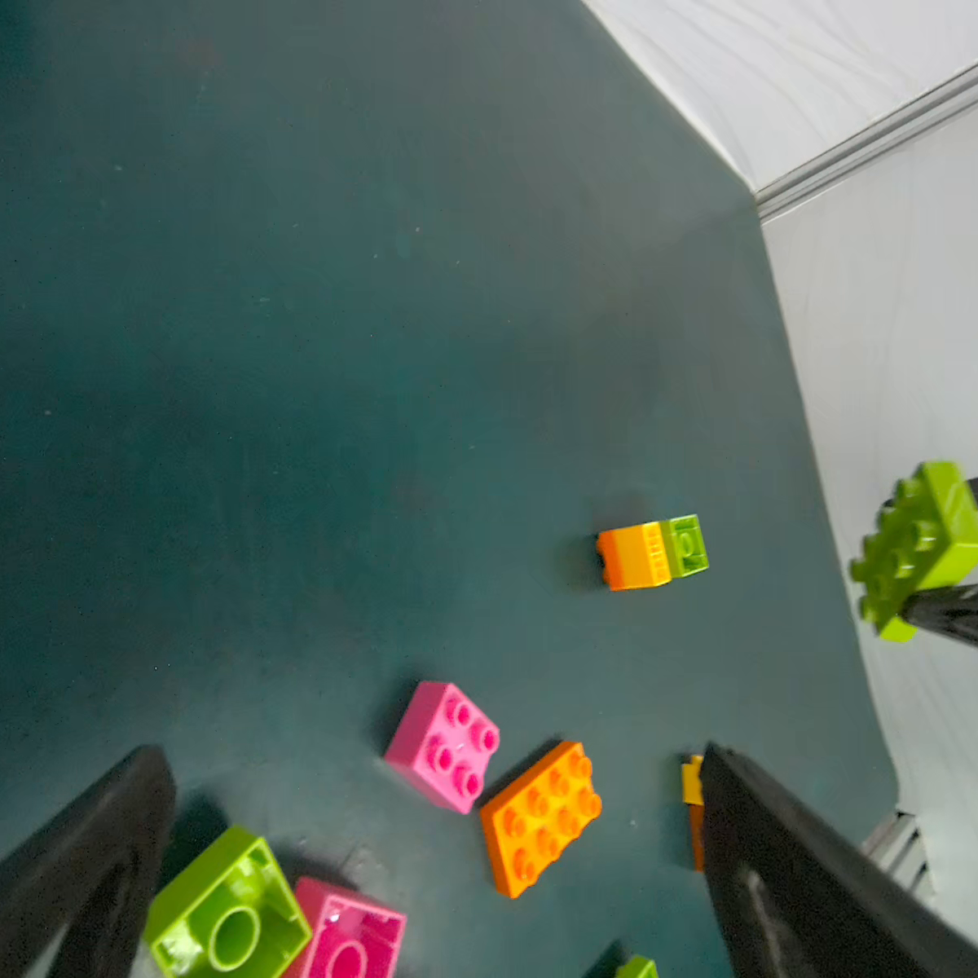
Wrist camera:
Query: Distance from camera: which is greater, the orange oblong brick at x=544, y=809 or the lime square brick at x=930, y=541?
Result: The orange oblong brick sits farther back.
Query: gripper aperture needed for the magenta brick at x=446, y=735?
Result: Just about 3.6cm.
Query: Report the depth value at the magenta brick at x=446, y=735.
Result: Somewhere near 19.8cm.
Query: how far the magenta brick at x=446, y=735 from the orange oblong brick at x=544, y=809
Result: About 6.7cm.
